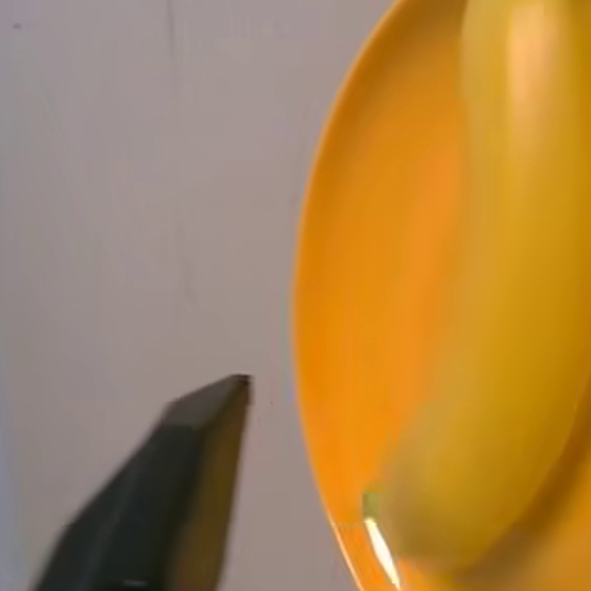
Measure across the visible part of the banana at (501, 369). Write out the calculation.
Real size ≈ 12.8 cm
Endpoints: (461, 566), (575, 7)
Size in pixels = √((575 − 461)² + (566 − 7)²) = 571 px
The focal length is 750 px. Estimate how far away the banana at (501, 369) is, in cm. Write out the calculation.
Depth = focal length × real size ÷ size in pixels = 750 × 12.8 ÷ 571 = 16.8 cm
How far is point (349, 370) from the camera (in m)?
0.230
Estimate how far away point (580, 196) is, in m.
0.144
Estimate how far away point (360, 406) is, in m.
0.229
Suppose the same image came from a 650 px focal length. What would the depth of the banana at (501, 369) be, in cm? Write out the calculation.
Depth = focal length × real size ÷ size in pixels = 650 × 12.8 ÷ 571 = 14.6 cm
